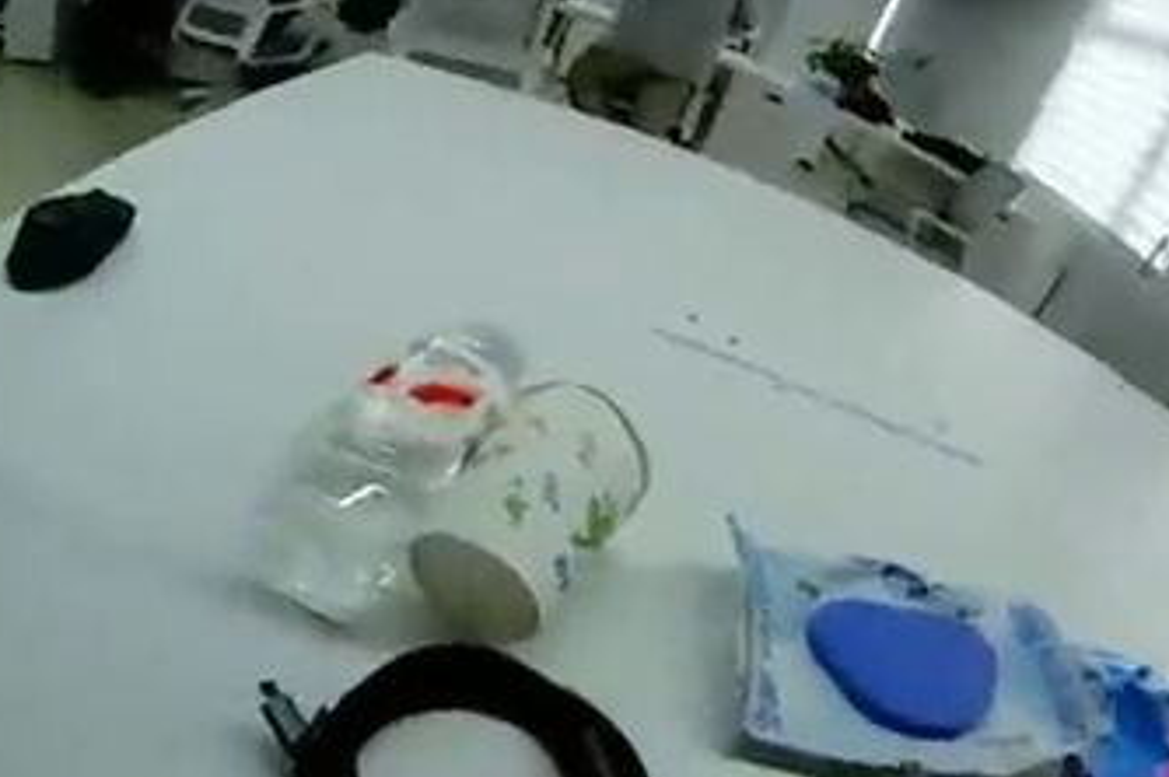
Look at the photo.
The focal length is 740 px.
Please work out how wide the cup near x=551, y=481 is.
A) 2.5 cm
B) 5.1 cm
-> B
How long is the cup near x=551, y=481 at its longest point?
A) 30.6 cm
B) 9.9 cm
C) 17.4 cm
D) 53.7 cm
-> B
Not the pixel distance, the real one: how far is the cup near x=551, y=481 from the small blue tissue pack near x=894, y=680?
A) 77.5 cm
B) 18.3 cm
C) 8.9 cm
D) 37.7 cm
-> B
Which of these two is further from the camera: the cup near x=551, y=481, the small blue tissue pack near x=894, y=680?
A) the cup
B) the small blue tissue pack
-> B
